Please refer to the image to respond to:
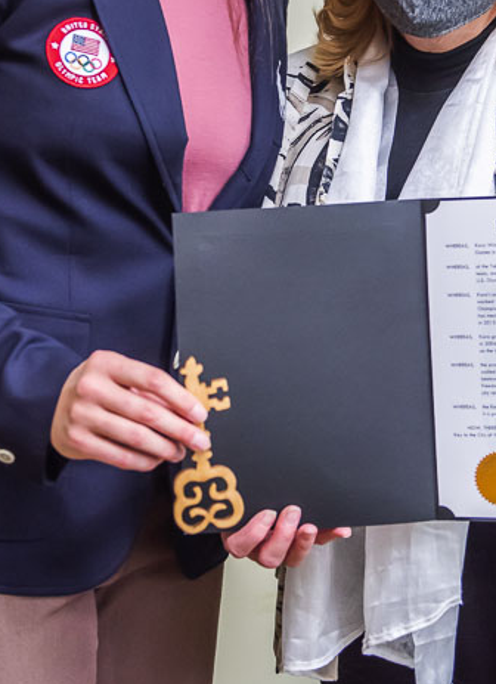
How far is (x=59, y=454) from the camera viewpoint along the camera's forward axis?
1.24 meters

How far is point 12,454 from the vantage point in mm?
1239

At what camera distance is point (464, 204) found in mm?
1217

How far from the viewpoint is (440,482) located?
1284mm

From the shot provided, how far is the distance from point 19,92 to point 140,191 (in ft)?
0.51

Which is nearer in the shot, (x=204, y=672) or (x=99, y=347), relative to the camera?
(x=99, y=347)

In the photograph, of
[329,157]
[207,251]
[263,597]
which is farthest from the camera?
[263,597]

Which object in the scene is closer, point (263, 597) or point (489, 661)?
point (489, 661)

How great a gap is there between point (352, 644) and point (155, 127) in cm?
62

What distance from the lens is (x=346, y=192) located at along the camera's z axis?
4.73ft

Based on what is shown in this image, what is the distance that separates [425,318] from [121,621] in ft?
1.72

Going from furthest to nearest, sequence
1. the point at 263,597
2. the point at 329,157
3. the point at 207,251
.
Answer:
the point at 263,597 > the point at 329,157 > the point at 207,251

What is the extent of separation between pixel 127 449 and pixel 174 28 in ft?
1.56

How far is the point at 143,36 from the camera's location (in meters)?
1.34

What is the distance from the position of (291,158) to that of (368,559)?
1.52 feet

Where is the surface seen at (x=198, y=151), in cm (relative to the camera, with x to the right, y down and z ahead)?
(-5, -20, 140)

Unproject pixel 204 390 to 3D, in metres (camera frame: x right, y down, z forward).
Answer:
(-0.04, 0.04, 1.24)

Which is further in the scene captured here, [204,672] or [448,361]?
[204,672]

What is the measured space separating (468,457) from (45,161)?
1.65 feet

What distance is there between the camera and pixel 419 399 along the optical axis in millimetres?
1274

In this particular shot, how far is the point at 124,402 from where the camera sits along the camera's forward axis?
1.17 metres

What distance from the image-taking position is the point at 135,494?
1421 millimetres

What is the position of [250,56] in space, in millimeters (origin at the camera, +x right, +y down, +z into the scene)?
(2, -324, 1498)
